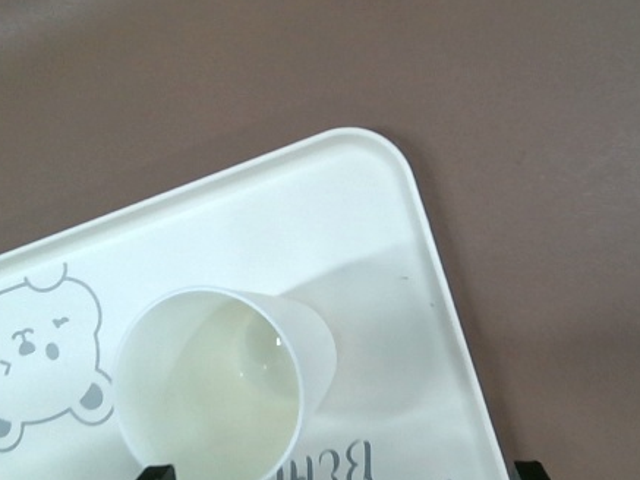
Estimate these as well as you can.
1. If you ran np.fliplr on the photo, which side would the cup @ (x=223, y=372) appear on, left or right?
Right.
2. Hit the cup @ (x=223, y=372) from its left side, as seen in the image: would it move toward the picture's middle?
Yes.
